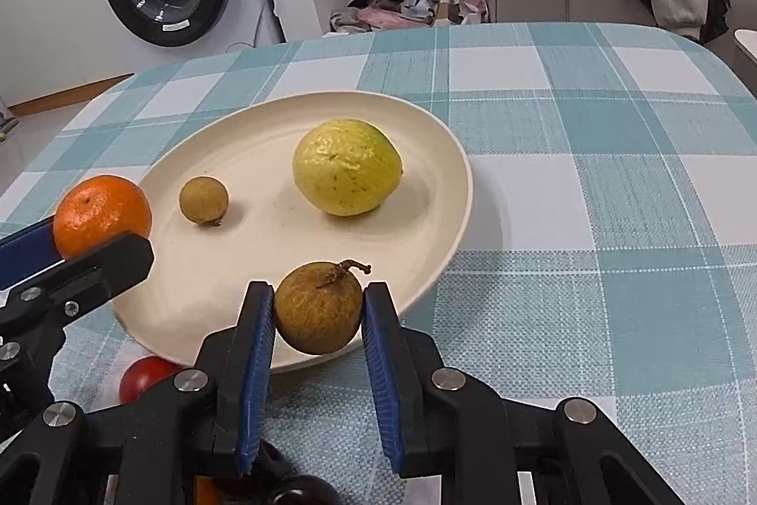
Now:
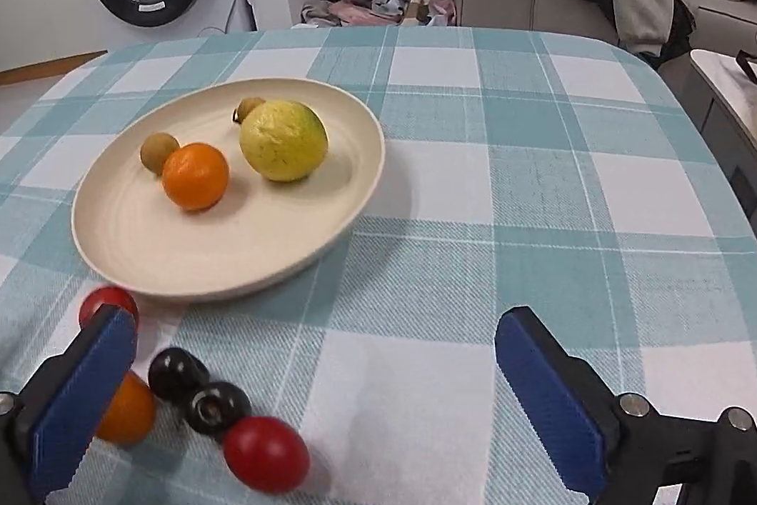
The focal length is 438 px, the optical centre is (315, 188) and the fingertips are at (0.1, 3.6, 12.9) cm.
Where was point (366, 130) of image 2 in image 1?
[442, 146]
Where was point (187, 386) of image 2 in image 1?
[261, 479]
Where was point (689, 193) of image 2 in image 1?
out of view
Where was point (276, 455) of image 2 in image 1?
out of view
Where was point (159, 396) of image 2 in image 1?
[226, 493]
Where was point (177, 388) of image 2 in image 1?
[249, 486]
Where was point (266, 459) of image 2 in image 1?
out of view
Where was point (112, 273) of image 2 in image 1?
[159, 341]
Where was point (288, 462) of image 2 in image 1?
out of view
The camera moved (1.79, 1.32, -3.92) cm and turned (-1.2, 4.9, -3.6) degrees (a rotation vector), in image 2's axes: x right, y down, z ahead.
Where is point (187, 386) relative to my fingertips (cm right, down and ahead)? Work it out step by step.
Match in image 1: (261, 479)
Lens distortion: too large to triangulate
Estimated depth ≈ 16.1 cm
Right of the camera ≈ -5.3 cm
Down from the camera ≈ 8.1 cm
Offset = (right, down, depth) − fingertips = (-5.3, 8.1, 16.1) − (0.1, 3.6, 12.9) = (-5.4, 4.5, 3.2) cm
Between the fingers? no
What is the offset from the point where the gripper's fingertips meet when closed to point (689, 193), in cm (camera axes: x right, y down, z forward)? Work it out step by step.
Match in image 1: out of view, so can't triangulate
Estimated depth ≈ 21.2 cm
Right of the camera ≈ 24.9 cm
Down from the camera ≈ 0.3 cm
Offset = (right, down, depth) − fingertips = (24.9, 0.3, 21.2) − (0.1, 3.6, 12.9) = (24.8, -3.3, 8.3) cm
Between the fingers? no
